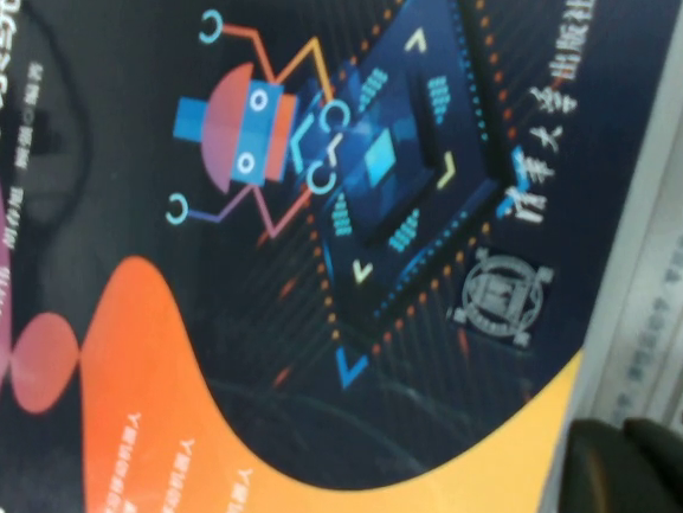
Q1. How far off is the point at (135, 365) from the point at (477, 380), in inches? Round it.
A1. 3in

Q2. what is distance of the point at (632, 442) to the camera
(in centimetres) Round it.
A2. 11cm

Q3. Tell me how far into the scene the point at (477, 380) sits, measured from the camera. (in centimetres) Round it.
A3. 12cm

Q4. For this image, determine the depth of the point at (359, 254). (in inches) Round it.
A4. 5in

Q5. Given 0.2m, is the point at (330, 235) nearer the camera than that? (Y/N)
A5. Y

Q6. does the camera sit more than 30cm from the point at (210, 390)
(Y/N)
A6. N

